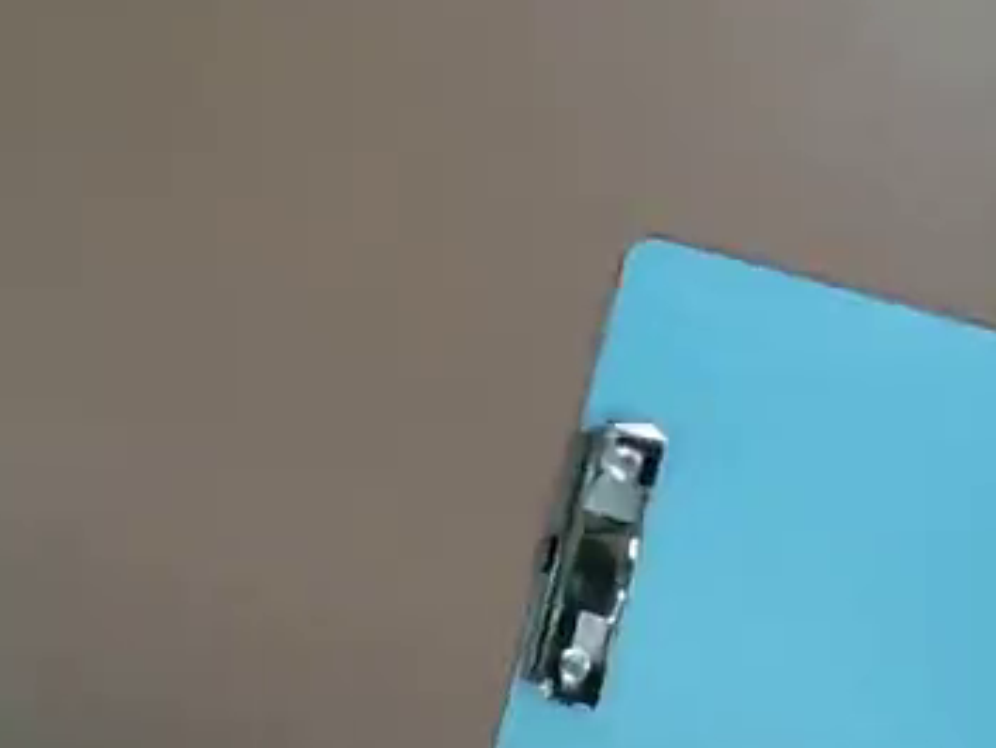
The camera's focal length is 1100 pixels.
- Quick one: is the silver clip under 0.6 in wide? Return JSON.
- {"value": false}
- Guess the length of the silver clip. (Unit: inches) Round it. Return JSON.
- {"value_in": 4}
